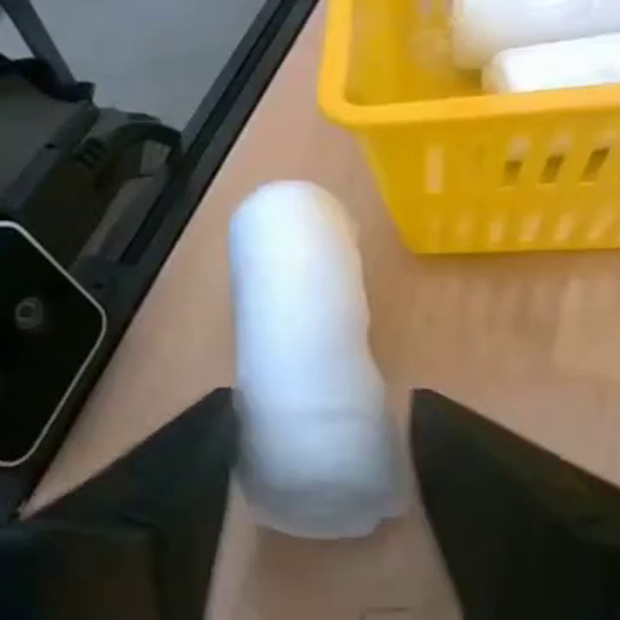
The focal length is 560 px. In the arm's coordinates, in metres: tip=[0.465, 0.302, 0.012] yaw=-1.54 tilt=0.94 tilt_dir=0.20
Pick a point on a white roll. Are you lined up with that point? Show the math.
White roll: at (310, 352)
Going straight down, the gripper lands at: (333, 408)
Error right in the image ≈ -0.004 m
Error up in the image ≈ 0.011 m
Image right, in the arm's axes = (cos(yaw), sin(yaw)) = (cos(-1.54), sin(-1.54)) = (0.031, -1.000)
Image up, in the arm's axes = (-sin(yaw), cos(yaw)) = (1.000, 0.031)
Move = error right · image right + error up · image up = -0.004 · (0.031, -1.000) + 0.011 · (1.000, 0.031) = (0.011, 0.004) m
New position = tip + move = (0.465, 0.302) + (0.011, 0.004) = (0.476, 0.306) m
Length of the move = √(0.011² + 0.004²) = 0.012 m
Lined up (within 0.02 m)? 0.012 < 0.02, so yes
